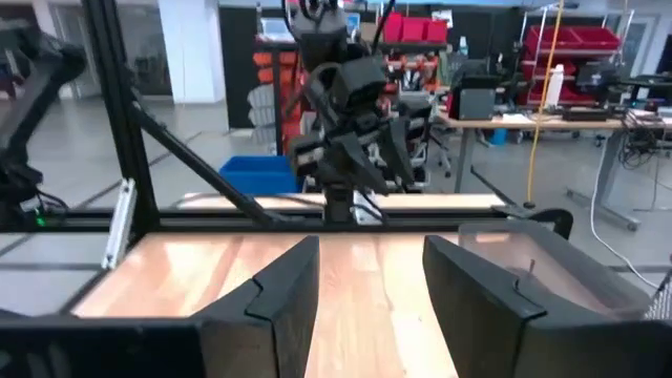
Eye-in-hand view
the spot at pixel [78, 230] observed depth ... 62.7 cm.
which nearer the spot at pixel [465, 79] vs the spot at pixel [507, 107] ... The spot at pixel [465, 79].
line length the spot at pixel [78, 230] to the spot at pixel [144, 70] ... 537.7 cm.
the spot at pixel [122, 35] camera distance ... 51.9 cm.
